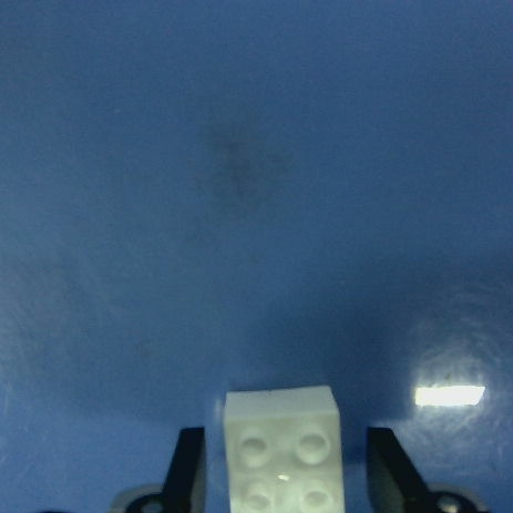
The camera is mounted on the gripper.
measured depth of the white block ... 14.1 cm.
Wrist image vertical direction from the gripper's centerline for the white block ... Up.
